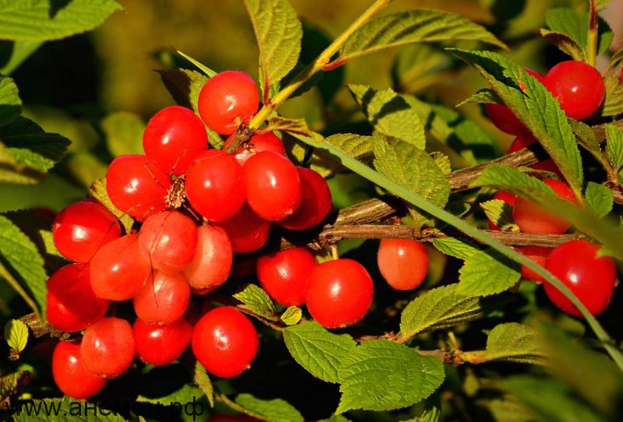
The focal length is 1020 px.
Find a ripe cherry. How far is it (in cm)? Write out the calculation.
Location: (581, 276)
Opposite edges: (562, 244), (602, 311)
Size in the image = √((602 - 562)² + (311 - 244)²) = 78 px
Real size ≈ 1.4 cm
Depth = focal length · real size / size in the image = 1020 · 1.4 / 78 = 18.3 cm
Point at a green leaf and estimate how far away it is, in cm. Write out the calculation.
Location: (413, 32)
Opposite edges: (349, 38), (503, 43)
Size in the image = √((503 - 349)² + (43 - 38)²) = 154 px
Real size ≈ 2.7 cm
Depth = focal length · real size / size in the image = 1020 · 2.7 / 154 = 17.9 cm
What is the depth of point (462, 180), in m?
0.206
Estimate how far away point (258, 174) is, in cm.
18.2
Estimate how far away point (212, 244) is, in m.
0.186
